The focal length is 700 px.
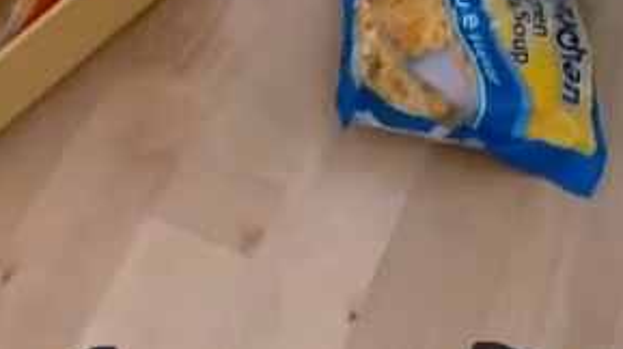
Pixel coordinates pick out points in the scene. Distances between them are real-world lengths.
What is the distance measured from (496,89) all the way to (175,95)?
134 millimetres

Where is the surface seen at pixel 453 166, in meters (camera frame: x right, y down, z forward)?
(0.059, -0.002, 0.304)

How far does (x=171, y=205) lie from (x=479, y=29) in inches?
5.77

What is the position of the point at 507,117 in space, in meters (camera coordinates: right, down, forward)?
(0.077, -0.022, 0.292)

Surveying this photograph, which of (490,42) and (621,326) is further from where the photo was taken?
(490,42)

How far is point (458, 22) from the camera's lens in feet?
0.995

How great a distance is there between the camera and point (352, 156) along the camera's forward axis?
0.992ft

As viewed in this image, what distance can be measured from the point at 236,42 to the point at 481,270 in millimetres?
148

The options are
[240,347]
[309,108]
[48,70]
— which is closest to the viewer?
[240,347]

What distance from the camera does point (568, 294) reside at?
0.923ft

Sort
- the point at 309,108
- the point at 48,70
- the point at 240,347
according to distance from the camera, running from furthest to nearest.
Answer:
1. the point at 309,108
2. the point at 48,70
3. the point at 240,347

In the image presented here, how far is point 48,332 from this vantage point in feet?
0.831

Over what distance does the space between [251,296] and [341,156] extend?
73mm

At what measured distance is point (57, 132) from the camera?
0.967ft

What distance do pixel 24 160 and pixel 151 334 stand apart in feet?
0.313

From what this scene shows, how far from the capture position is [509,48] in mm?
305

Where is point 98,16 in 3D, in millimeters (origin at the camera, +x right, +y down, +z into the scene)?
(-89, -65, 289)

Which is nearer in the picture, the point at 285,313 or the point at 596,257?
the point at 285,313

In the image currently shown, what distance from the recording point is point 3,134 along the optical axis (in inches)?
11.49

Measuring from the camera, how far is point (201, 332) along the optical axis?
259 mm

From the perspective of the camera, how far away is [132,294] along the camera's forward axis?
0.264 meters

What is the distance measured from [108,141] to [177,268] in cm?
6.6
